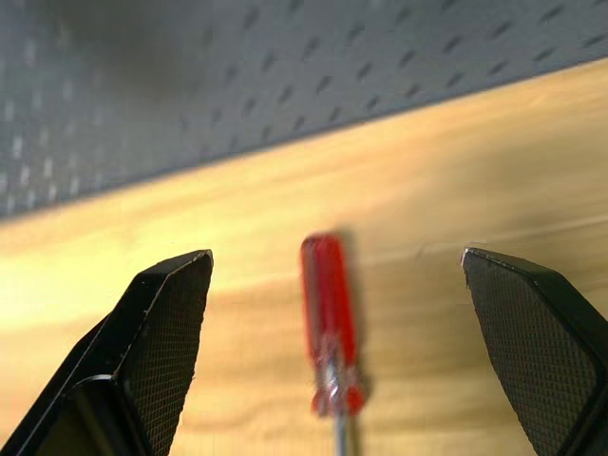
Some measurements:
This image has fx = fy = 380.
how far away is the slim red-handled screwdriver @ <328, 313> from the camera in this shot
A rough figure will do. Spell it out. eight inches
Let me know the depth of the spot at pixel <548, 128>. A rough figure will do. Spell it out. eight inches
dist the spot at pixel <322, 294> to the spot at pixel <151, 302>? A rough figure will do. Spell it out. five inches
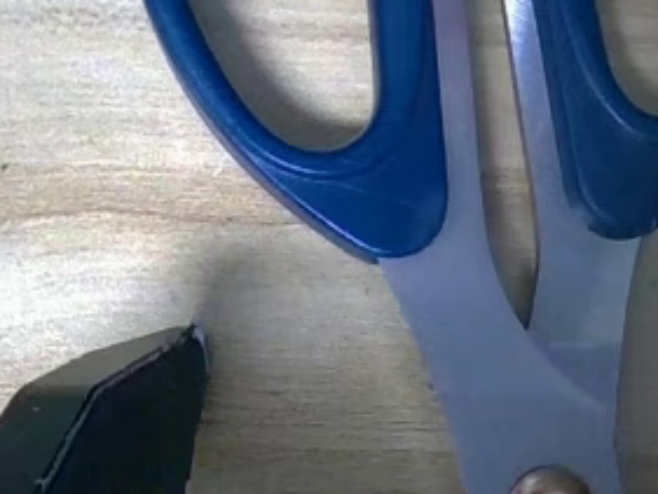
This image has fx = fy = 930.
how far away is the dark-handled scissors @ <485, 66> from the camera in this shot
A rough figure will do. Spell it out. five inches
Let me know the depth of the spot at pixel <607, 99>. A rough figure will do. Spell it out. four inches
